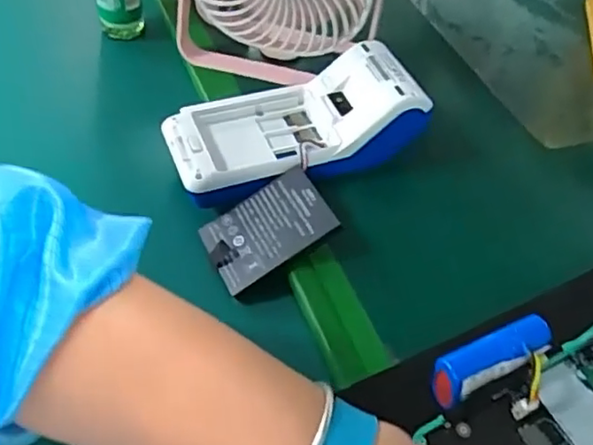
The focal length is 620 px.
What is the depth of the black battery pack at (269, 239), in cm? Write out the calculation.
Opposite edges: (213, 266), (320, 193)
Real span ≈ 8.7 cm
Span in pixels = √((320 − 213)² + (266 − 193)²) = 130 px
Distance = focal length × real span ÷ span in pixels = 620 × 8.7 ÷ 130 = 41.5 cm
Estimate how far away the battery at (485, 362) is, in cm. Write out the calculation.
Opposite edges: (432, 392), (547, 322)
Real span ≈ 7.3 cm
Span in pixels = √((547 − 432)² + (392 − 322)²) = 135 px
Distance = focal length × real span ÷ span in pixels = 620 × 7.3 ÷ 135 = 33.5 cm
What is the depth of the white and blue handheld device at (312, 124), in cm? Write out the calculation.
Opposite edges: (177, 174), (419, 85)
Real span ≈ 18.9 cm
Span in pixels = √((419 − 177)² + (174 − 85)²) = 258 px
Distance = focal length × real span ÷ span in pixels = 620 × 18.9 ÷ 258 = 45.4 cm
